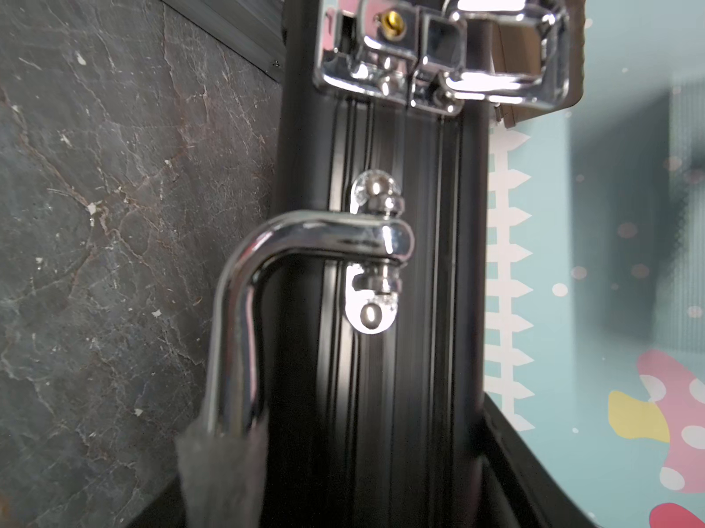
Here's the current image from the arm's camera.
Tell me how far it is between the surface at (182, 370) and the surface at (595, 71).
about 61.6 cm
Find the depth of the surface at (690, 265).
about 40.8 cm
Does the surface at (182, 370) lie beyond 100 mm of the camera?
yes
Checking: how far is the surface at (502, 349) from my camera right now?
about 56.3 cm
